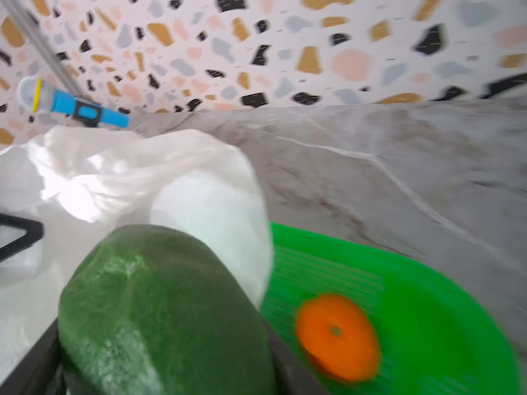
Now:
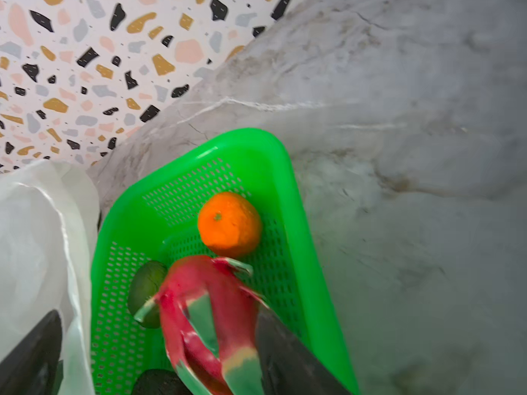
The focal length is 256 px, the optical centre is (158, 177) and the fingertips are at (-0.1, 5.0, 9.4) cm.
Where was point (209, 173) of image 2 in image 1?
[349, 275]
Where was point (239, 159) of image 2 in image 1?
[403, 293]
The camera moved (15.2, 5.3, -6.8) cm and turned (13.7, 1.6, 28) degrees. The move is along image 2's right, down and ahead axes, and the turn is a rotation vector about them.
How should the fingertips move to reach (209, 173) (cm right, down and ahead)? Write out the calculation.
Same point in image 1: (349, 275)
Lens distortion: small
With the camera's turn undone = (349, 275) rotated by (-13.7, -1.6, -28) degrees = (392, 236)
Parallax in x = 392 - 209 = 183 px
Pixels from centre = 392 - 158 = 234 px
Depth = (focal length * move right - pixels from centre * move ahead) / parallax = (256 * 15.2 - 234 * (-6.8)) / 183 = (3891.2 - (-1591.2)) / 183 = 5482.4 / 183 = 30.0 cm
Right of the camera: about 6.0 cm
Down from the camera: about -0.3 cm
From the fingertips = (right, down, depth) - fingertips = (6.0, -0.3, 30.0) - (-0.1, 5.0, 9.4) = (6.1, -5.3, 20.6) cm
Between the fingers? no
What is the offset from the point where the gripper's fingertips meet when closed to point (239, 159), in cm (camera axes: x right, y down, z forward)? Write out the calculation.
Same point in image 1: (403, 293)
Lens distortion: small
With the camera's turn undone = (403, 293) rotated by (-13.7, -1.6, -28) degrees = (451, 225)
Parallax in x = 451 - 239 = 212 px
Pixels from centre = 451 - 158 = 293 px
Depth = (focal length * move right - pixels from centre * move ahead) / parallax = (256 * 15.2 - 293 * (-6.8)) / 212 = (3891.2 - (-1992.4)) / 212 = 5883.6 / 212 = 27.8 cm
Right of the camera: about 8.7 cm
Down from the camera: about -1.8 cm
From the fingertips = (right, down, depth) - fingertips = (8.7, -1.8, 27.8) - (-0.1, 5.0, 9.4) = (8.8, -6.8, 18.4) cm
Between the fingers? no
